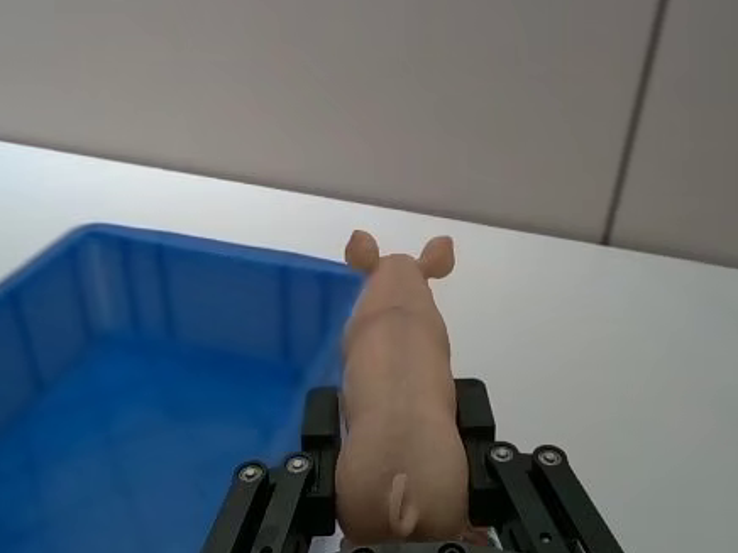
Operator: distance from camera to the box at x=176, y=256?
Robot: about 375 mm
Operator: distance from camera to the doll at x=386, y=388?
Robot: about 150 mm
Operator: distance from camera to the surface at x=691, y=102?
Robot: about 479 mm
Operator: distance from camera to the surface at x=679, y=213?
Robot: about 524 mm
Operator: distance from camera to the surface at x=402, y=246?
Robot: about 530 mm
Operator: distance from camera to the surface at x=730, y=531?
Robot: about 322 mm
